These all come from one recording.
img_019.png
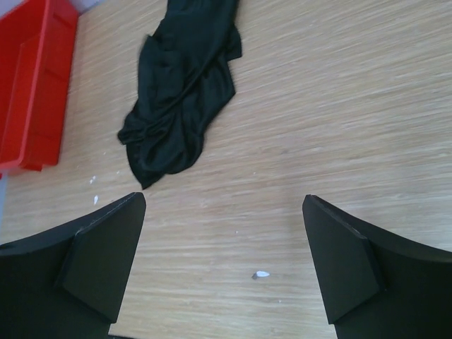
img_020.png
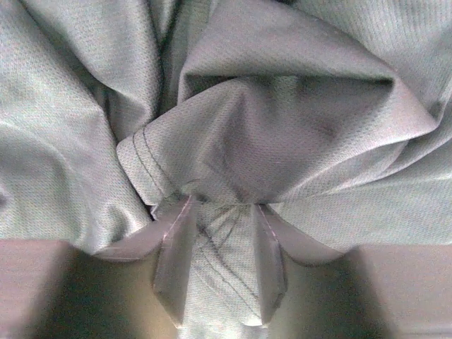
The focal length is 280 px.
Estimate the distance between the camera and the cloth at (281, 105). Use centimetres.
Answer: Approx. 11.5 cm
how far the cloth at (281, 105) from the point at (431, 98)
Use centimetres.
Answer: Approx. 7.4 cm
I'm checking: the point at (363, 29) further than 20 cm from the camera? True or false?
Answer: False
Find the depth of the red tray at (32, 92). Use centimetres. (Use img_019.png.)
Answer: Approx. 55.3 cm
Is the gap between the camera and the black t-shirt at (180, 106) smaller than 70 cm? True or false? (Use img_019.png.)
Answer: True
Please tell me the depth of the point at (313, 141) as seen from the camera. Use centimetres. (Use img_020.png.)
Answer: Approx. 10.9 cm
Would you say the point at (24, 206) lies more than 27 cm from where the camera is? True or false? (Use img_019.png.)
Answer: True
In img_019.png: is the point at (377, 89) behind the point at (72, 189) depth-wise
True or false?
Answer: False
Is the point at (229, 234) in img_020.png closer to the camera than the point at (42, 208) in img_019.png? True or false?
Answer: True
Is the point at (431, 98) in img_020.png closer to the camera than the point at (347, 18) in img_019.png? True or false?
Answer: True
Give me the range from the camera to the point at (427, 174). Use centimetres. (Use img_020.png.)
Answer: Approx. 12.9 cm
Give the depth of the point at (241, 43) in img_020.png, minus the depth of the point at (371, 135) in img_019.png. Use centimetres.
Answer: -21.3 cm
